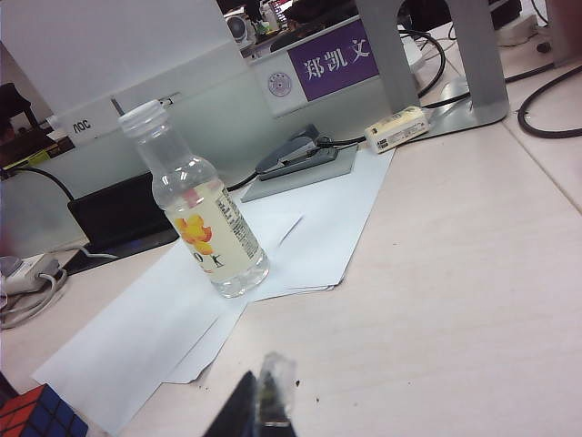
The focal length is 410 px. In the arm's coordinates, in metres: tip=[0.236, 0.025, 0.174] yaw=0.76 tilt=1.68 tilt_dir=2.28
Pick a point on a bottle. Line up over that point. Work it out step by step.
Bottle: pixel (188, 190)
Where the gripper would land: below the picture
Offset right in the picture ≈ -0.112 m
Offset up in the picture ≈ 0.279 m
Picture right, in the arm's axes = (cos(yaw), sin(yaw)) = (cos(0.76), sin(0.76)) = (0.725, 0.689)
Picture up, in the arm's axes = (-sin(yaw), cos(yaw)) = (-0.689, 0.725)
Move = offset right × picture right + offset up × picture up = -0.112 × (0.725, 0.689) + 0.279 × (-0.689, 0.725) = (-0.273, 0.125) m
New position = tip + move = (0.236, 0.025) + (-0.273, 0.125) = (-0.037, 0.150) m
Distance to move = √((-0.273)² + 0.125²) = 0.300 m
Lined up before the move (within 0.02 m)? 0.300 ≥ 0.02, so no
